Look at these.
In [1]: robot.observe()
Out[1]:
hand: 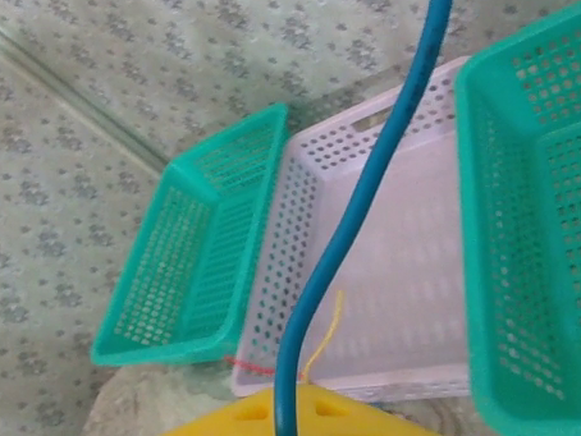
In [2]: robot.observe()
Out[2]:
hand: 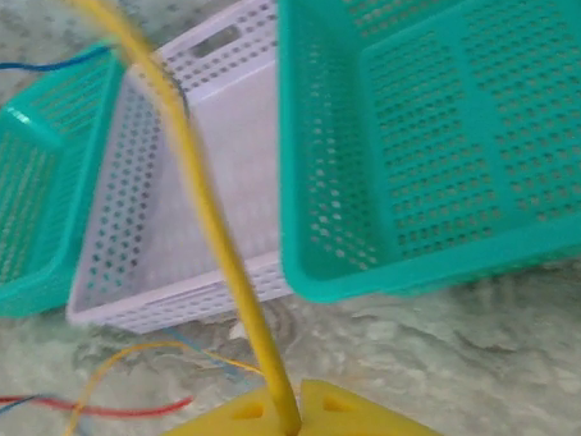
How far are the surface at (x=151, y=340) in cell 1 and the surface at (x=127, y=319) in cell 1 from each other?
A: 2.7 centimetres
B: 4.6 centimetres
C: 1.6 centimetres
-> B
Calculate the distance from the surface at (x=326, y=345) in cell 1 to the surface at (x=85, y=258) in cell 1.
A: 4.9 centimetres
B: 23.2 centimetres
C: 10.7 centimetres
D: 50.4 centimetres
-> D
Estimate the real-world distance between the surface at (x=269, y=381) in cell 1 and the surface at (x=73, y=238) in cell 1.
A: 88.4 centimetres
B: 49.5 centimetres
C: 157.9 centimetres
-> B
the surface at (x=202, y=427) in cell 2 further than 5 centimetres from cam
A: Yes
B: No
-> A
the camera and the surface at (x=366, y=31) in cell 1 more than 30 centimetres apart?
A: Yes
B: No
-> A
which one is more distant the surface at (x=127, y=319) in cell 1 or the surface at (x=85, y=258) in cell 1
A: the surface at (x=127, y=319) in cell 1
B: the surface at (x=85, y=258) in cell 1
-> B
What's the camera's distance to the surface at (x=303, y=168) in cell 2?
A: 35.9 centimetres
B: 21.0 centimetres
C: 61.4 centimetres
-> A
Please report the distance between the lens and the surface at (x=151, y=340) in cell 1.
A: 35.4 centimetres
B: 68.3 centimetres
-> B
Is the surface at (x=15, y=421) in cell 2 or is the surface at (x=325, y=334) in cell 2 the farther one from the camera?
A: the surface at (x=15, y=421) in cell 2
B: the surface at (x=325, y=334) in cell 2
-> A
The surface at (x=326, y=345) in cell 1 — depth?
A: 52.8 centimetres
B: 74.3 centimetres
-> A
